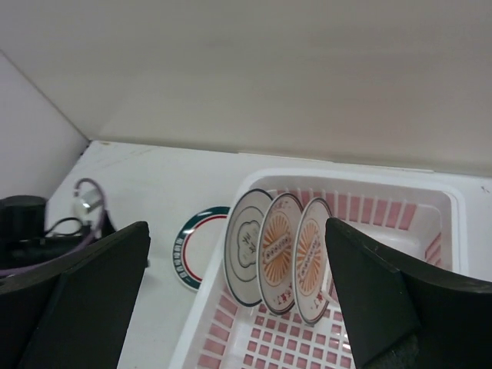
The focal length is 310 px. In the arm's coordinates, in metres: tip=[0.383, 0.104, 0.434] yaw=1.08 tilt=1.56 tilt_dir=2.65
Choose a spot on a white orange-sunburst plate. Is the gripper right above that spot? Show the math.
White orange-sunburst plate: at (310, 263)
Going straight down, the gripper lands at: (305, 364)
Gap right in the picture: about 0.030 m
Gap up in the picture: about 0.114 m
Picture right, in the arm's axes = (cos(yaw), sin(yaw)) = (cos(1.08), sin(1.08)) = (0.471, 0.882)
Picture up, in the arm's axes = (-sin(yaw), cos(yaw)) = (-0.882, 0.471)
Move = gap right * picture right + gap up * picture up = 0.030 * (0.471, 0.882) + 0.114 * (-0.882, 0.471) = (-0.086, 0.080) m
New position = tip + move = (0.383, 0.104) + (-0.086, 0.080) = (0.297, 0.184) m
Distance to move = sqrt((-0.086)^2 + 0.080^2) = 0.117 m
Lined up (within 0.02 m)? 0.117 >= 0.02, so no
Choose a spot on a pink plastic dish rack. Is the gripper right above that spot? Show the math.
Pink plastic dish rack: at (412, 215)
Going straight down, the gripper lands at: (305, 364)
Gap right in the picture: about 0.195 m
Gap up in the picture: about 0.179 m
Picture right, in the arm's axes = (cos(yaw), sin(yaw)) = (cos(1.08), sin(1.08)) = (0.471, 0.882)
Picture up, in the arm's axes = (-sin(yaw), cos(yaw)) = (-0.882, 0.471)
Move = gap right * picture right + gap up * picture up = 0.195 * (0.471, 0.882) + 0.179 * (-0.882, 0.471) = (-0.066, 0.256) m
New position = tip + move = (0.383, 0.104) + (-0.066, 0.256) = (0.317, 0.360) m
Distance to move = sqrt((-0.066)^2 + 0.256^2) = 0.264 m
Lined up (within 0.02 m)? 0.264 >= 0.02, so no
